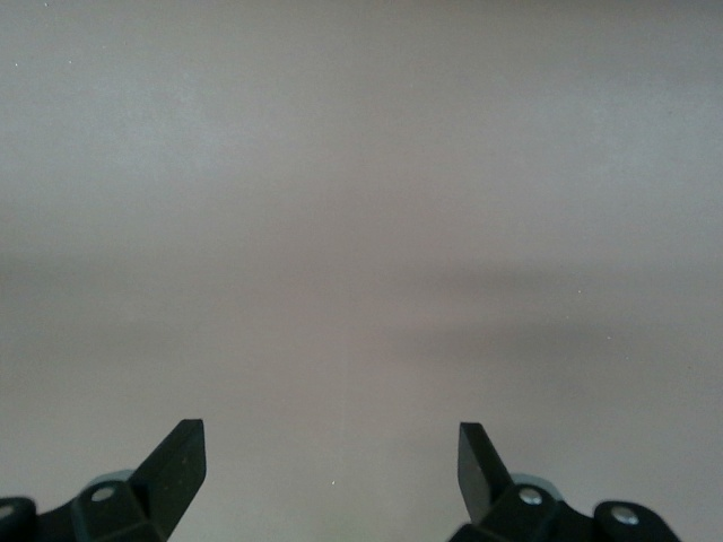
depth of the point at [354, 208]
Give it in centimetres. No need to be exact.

approximately 53 cm

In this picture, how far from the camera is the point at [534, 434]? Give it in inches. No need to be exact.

approximately 24 in

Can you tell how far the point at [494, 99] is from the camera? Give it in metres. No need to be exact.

approximately 0.52 m

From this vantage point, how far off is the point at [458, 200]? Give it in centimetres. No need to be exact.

approximately 54 cm

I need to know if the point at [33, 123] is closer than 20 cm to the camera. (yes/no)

no

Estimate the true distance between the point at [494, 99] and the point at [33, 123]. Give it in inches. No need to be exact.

approximately 21 in

